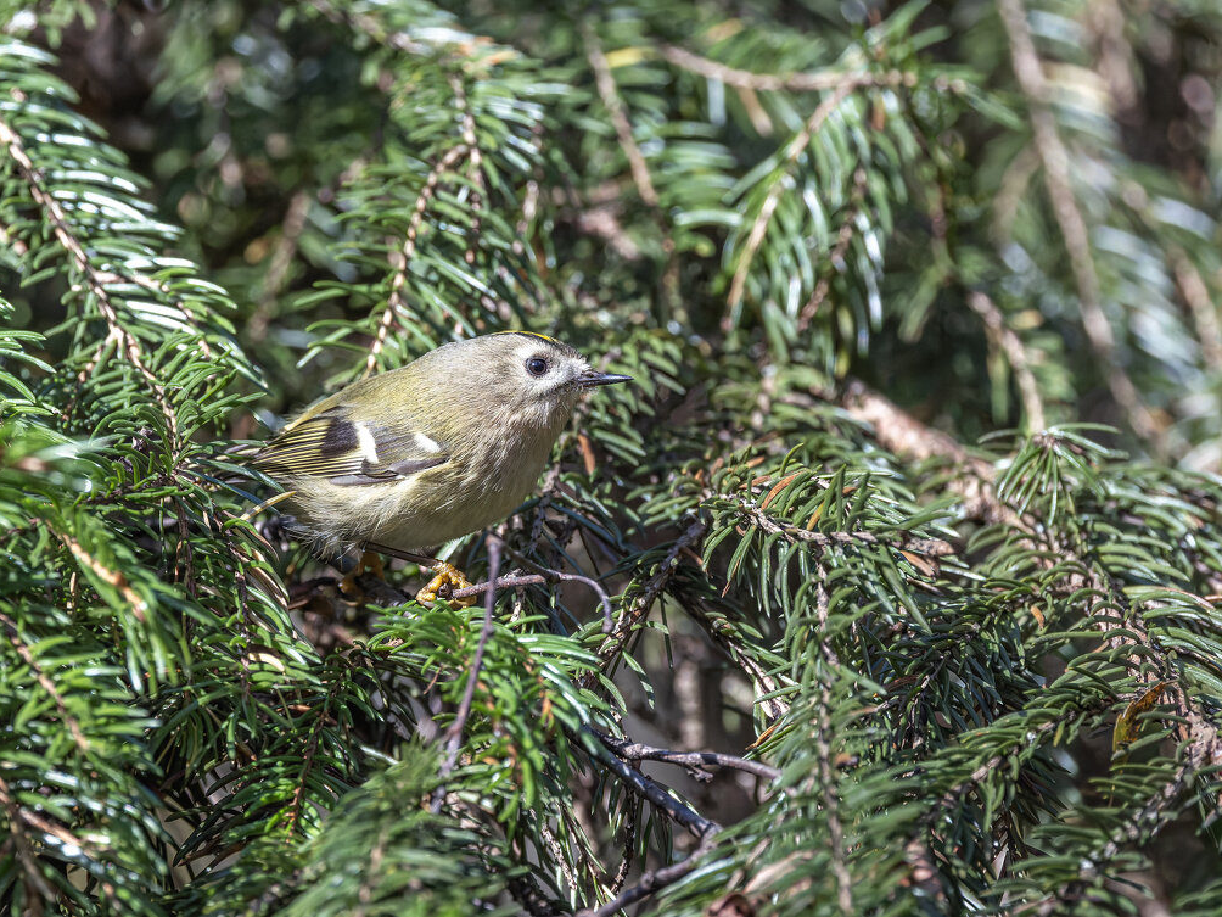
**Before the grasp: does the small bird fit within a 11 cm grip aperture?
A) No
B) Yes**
B

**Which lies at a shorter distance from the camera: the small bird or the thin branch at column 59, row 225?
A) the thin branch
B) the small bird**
A

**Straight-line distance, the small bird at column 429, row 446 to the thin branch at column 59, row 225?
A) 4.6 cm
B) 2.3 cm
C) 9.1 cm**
C

